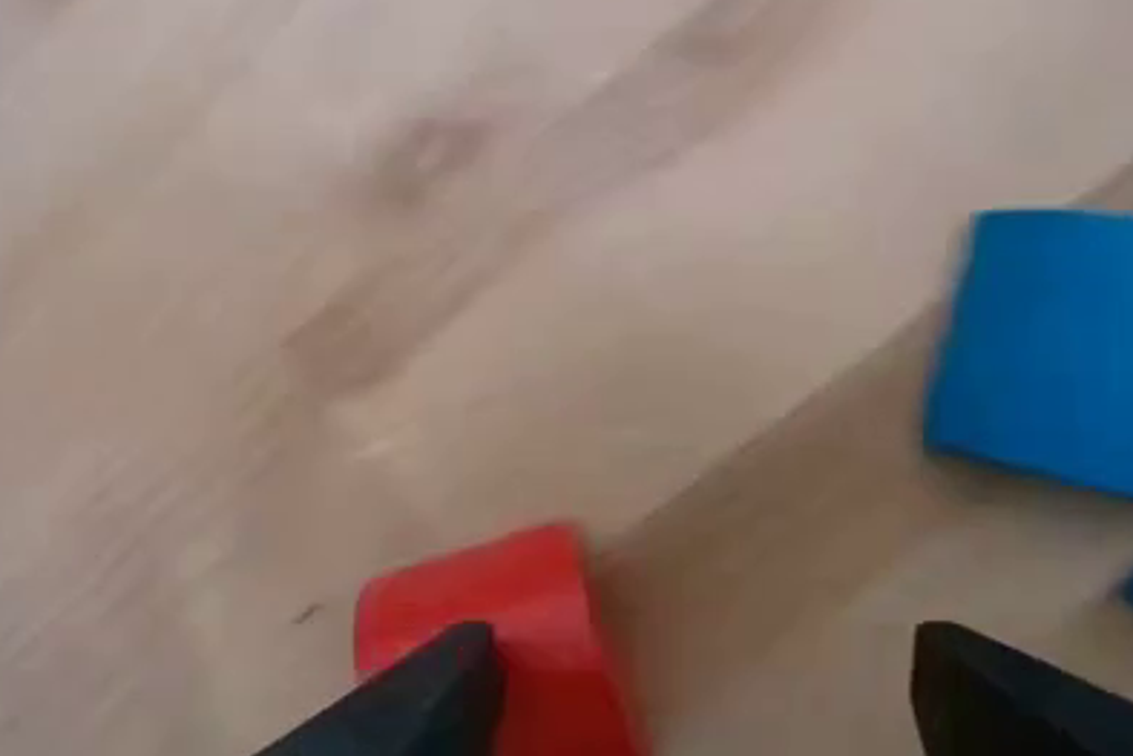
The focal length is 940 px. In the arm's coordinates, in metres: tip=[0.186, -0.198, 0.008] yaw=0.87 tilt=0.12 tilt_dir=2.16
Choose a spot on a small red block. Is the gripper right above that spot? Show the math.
Small red block: at (521, 665)
Spot straight below the gripper: (676, 609)
Gap right in the image: about -0.020 m
Gap up in the image: about 0.002 m
Image right, in the arm's axes = (cos(yaw), sin(yaw)) = (cos(0.87), sin(0.87)) = (0.645, 0.764)
Image up, in the arm's axes = (-sin(yaw), cos(yaw)) = (-0.764, 0.645)
Move = gap right * image right + gap up * image up = -0.020 * (0.645, 0.764) + 0.002 * (-0.764, 0.645) = (-0.014, -0.014) m
Target = tip + move = (0.186, -0.198) + (-0.014, -0.014) = (0.172, -0.212) m
Length of the move = sqrt((-0.014)^2 + (-0.014)^2) = 0.01980 m
Lined up (within 0.02 m)? 0.01980 < 0.02, so yes
